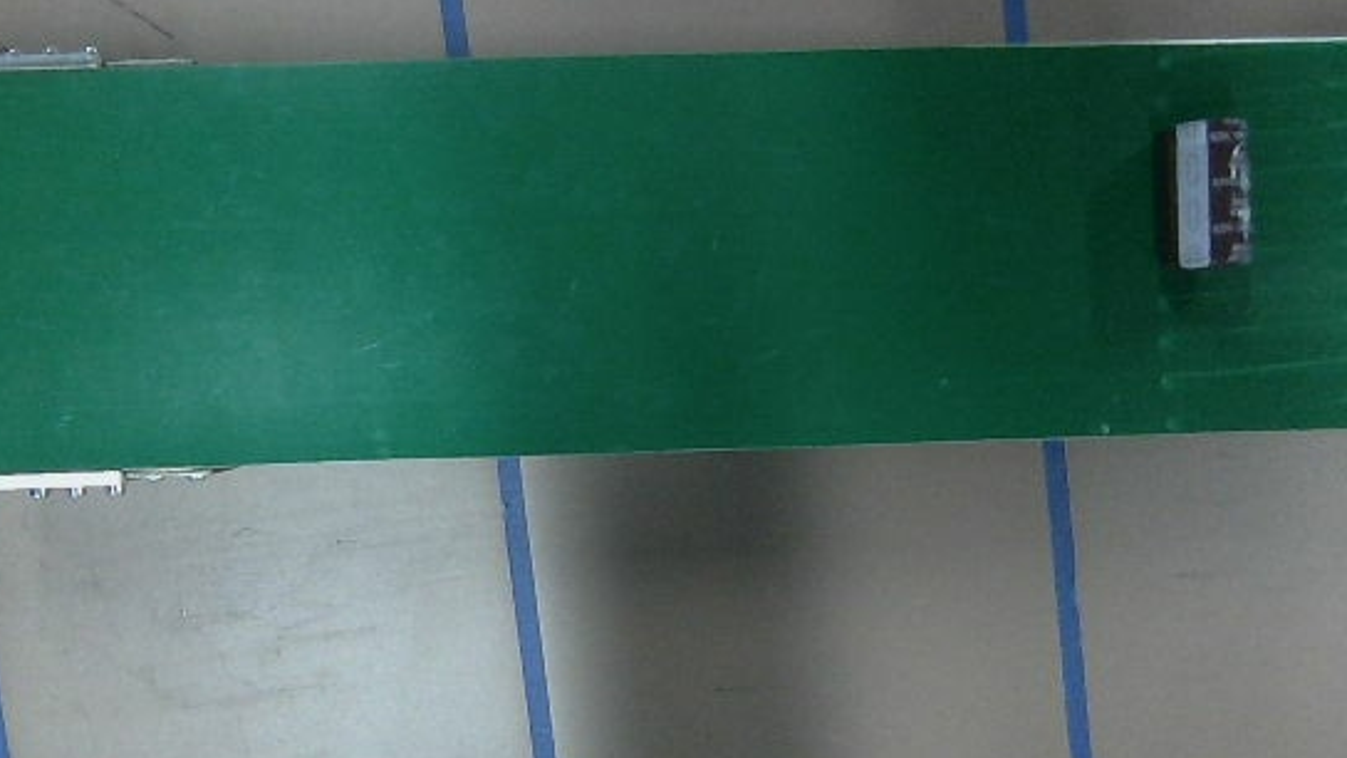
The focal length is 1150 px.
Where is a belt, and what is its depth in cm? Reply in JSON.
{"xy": [503, 253], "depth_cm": 43.8}
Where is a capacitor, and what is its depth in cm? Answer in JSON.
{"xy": [1214, 194], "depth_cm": 42.4}
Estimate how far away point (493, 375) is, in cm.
43.9
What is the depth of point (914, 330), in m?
0.440
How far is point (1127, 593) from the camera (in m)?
0.517
